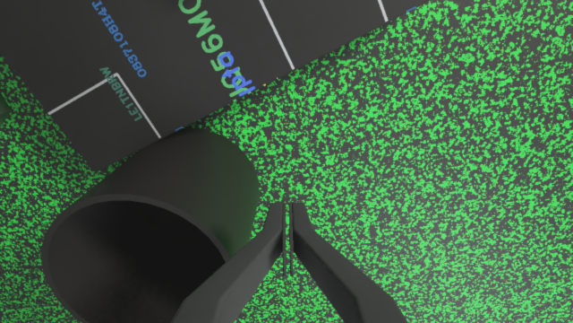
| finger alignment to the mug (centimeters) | left: 9.5, down: 7.6 |
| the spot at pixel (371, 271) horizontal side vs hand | right |
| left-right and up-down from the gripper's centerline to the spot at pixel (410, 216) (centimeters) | right: 9.0, down: 6.8 |
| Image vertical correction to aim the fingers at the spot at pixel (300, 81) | up |
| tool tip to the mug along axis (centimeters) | 8.0 |
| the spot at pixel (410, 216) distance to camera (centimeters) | 23.5 |
